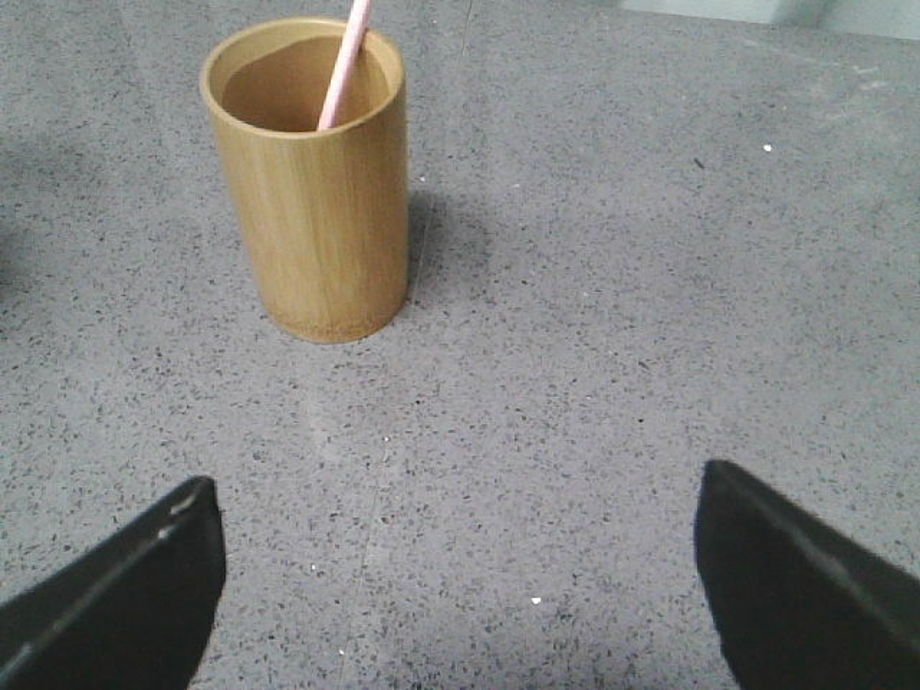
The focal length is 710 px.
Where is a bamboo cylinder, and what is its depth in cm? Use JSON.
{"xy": [321, 201], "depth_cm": 28.0}
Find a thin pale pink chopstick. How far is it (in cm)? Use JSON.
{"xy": [355, 28], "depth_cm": 29.6}
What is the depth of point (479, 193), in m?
0.44
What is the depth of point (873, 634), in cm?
7.0
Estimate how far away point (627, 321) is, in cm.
38.0
